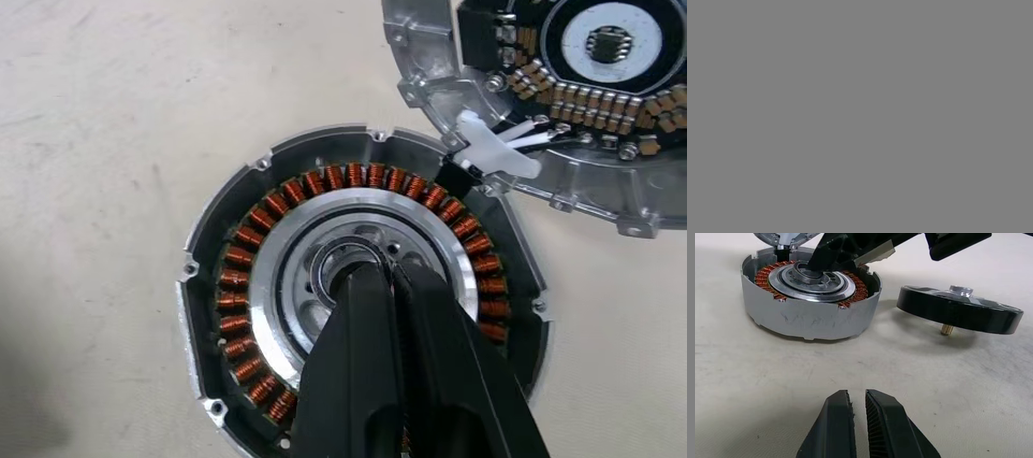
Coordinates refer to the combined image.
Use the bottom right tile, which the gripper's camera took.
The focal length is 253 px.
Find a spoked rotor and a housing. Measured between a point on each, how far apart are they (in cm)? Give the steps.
Spoked rotor: at (958, 310), depth ≈ 15.7 cm
Housing: at (811, 293), depth ≈ 15.6 cm
Difference in the image plane ≈ 9.3 cm
Depth difference = 15.7 − 15.6 = 0.1 cm
Straight-line distance = √(difference in the image plane² + depth difference²) = √(9.3² + 0.1²) = 9.3 cm
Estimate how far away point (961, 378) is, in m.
0.16
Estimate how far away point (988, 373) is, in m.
0.17
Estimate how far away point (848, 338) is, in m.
0.17
